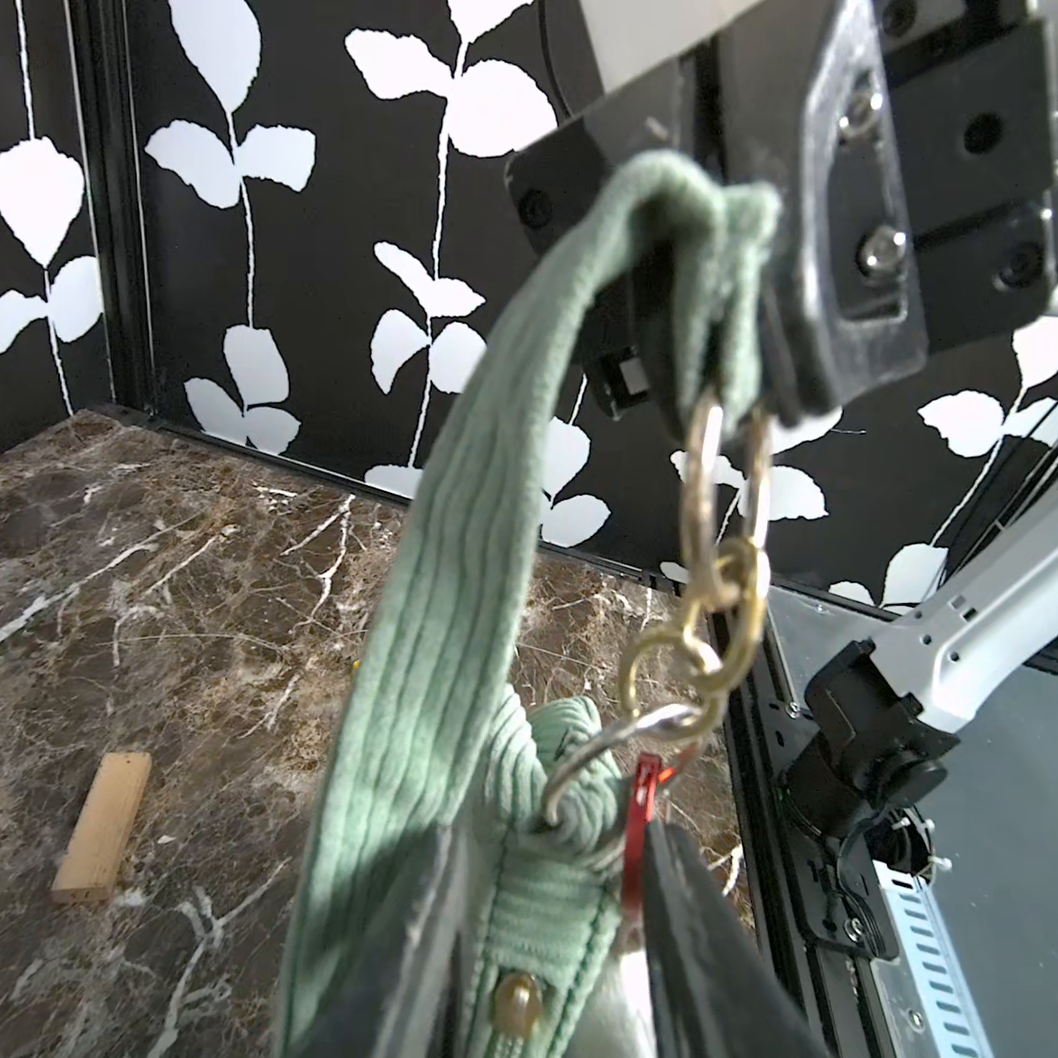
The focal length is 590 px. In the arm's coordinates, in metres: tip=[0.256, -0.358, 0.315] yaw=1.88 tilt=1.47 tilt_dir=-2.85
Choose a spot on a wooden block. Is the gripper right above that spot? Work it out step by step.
Wooden block: pixel (90, 865)
Spot straight below the gripper: (555, 848)
Offset right in the picture ~ -0.190 m
Offset up in the picture ~ 0.118 m (measured in the arm's xy plane; from this camera angle, the point appears below the landing spot)
Picture right, in the arm's axes = (cos(yaw), sin(yaw)) = (cos(1.88), sin(1.88)) = (-0.304, 0.953)
Picture up, in the arm's axes = (-sin(yaw), cos(yaw)) = (-0.953, -0.304)
Move = offset right * picture right + offset up * picture up = -0.190 * (-0.304, 0.953) + 0.118 * (-0.953, -0.304) = (-0.055, -0.217) m
Target = tip + move = (0.256, -0.358) + (-0.055, -0.217) = (0.201, -0.575) m
Length of the move = sqrt((-0.055)**2 + (-0.217)**2) = 0.224 m
Lined up (within 0.02 m)? 0.224 >= 0.02, so no
